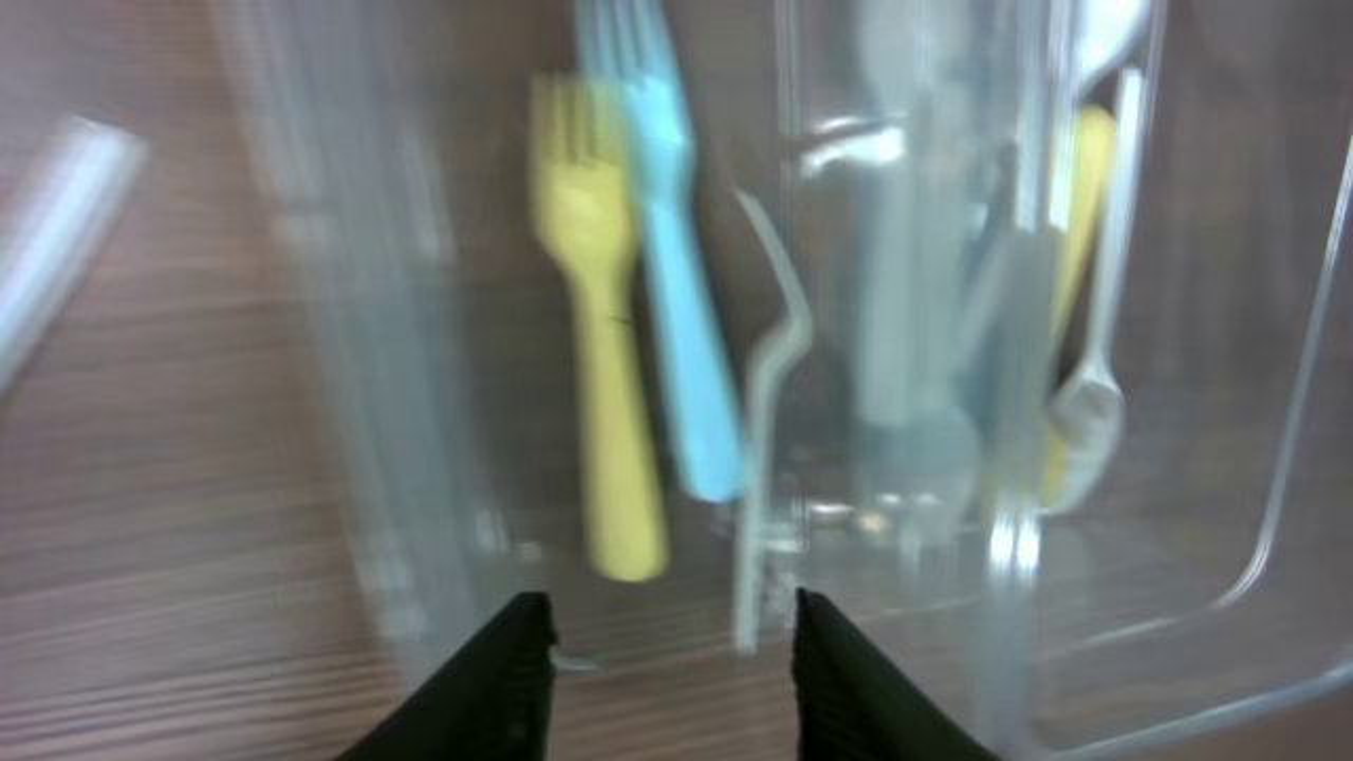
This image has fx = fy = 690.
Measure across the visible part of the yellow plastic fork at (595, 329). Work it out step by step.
Real span ≈ 15.3 cm
Edge pixels: (570, 80), (621, 580)
Apparent span = √((621 - 570)² + (580 - 80)²) = 503 px
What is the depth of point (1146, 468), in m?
0.29
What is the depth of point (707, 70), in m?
0.20
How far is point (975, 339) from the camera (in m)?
0.24
